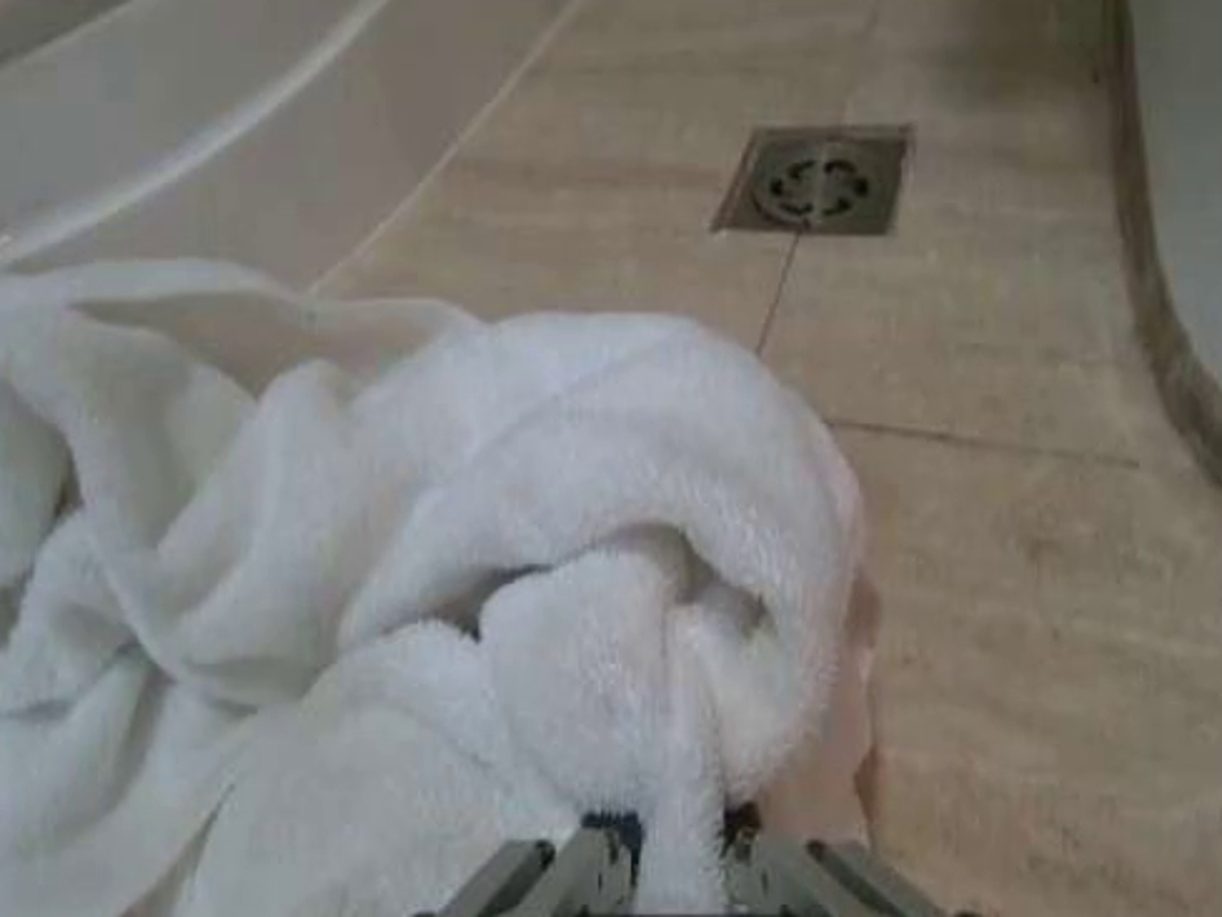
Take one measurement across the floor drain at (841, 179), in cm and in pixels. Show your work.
Real size ≈ 10.0 cm
Edges: (736, 176), (899, 182)
Size in the image = √((899 - 736)² + (182 - 176)²) = 163 px
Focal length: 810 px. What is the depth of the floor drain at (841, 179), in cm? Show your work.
Depth = focal length × real size / size in the image = 810 × 10.0 / 163 = 49.7 cm
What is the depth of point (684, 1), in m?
0.69
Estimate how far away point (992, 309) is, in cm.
40.3
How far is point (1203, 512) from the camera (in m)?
0.31
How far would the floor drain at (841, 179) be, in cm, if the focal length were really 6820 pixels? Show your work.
Depth = focal length × real size / size in the image = 6820 × 10.0 / 163 = 418.4 cm
